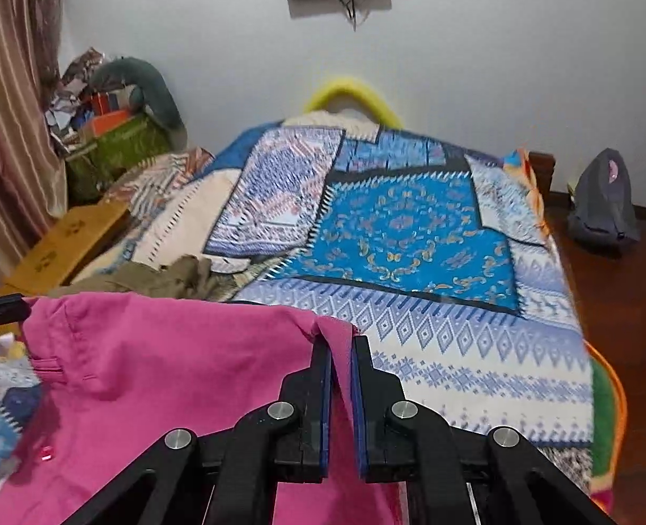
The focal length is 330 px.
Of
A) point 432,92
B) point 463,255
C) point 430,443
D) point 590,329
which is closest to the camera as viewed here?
point 430,443

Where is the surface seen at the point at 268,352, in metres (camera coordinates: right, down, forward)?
(-0.031, 0.051, 0.180)

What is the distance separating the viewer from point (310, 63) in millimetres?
1210

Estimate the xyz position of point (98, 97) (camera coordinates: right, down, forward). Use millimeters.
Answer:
(-1185, -865, 1253)

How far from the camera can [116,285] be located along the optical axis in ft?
1.419

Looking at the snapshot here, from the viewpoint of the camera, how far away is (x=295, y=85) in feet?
4.247

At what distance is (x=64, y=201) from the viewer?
1.332 metres

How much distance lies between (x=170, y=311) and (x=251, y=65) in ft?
4.728

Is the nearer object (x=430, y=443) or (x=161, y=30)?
(x=430, y=443)

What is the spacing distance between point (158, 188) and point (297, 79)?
2.583ft

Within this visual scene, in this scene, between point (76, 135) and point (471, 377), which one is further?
point (76, 135)

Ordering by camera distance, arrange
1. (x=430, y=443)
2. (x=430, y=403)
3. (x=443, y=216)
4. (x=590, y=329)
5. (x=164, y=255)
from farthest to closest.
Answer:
(x=590, y=329) → (x=164, y=255) → (x=443, y=216) → (x=430, y=403) → (x=430, y=443)

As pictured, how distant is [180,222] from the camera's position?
21.99 inches

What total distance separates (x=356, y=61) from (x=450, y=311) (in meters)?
1.233

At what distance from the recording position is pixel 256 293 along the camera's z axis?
30.7cm

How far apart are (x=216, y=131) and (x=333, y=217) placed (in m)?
1.373

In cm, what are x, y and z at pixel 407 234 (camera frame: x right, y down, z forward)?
(9.9, -3.3, 37.6)

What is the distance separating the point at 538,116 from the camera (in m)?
1.053

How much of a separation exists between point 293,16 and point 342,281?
129.7cm

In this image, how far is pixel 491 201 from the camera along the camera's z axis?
398 mm

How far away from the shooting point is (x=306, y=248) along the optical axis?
0.416 meters

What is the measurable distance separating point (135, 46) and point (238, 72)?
0.702 meters

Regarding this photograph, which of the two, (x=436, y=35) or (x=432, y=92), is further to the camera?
(x=432, y=92)
